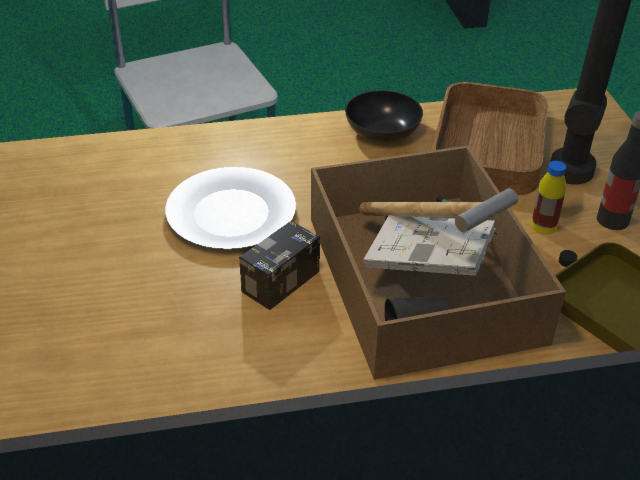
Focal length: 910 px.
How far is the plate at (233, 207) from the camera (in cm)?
169.2
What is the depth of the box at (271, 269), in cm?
153.6
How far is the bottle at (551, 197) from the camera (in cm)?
158.4
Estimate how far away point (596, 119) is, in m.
1.685
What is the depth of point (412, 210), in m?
1.501
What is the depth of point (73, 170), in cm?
180.3
